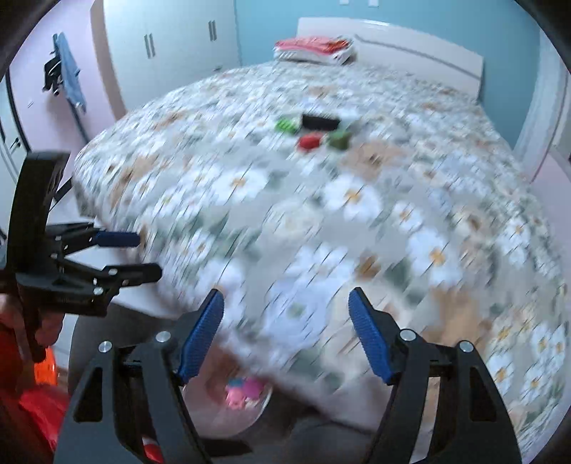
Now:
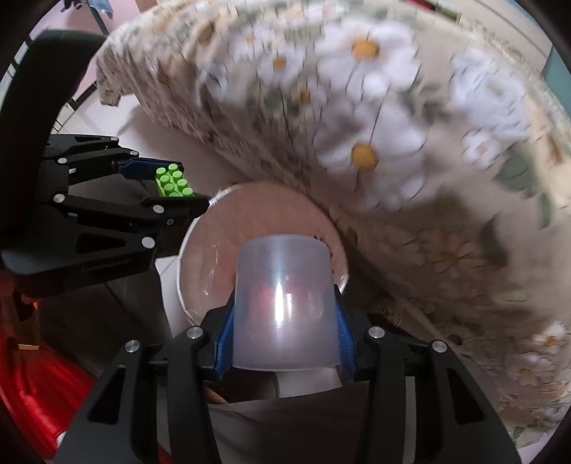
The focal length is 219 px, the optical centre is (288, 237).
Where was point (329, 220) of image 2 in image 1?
hidden
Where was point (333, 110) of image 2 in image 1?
hidden
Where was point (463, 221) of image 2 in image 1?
[281, 386]
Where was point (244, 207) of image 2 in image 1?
hidden
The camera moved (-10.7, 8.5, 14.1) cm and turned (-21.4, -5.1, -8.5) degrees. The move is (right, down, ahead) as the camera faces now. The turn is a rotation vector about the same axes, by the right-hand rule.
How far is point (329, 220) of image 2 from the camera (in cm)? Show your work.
In image 1: hidden, so can't triangulate
Estimated depth ≈ 30.9 cm
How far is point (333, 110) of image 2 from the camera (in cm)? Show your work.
In image 1: hidden, so can't triangulate
Estimated depth ≈ 12.3 cm
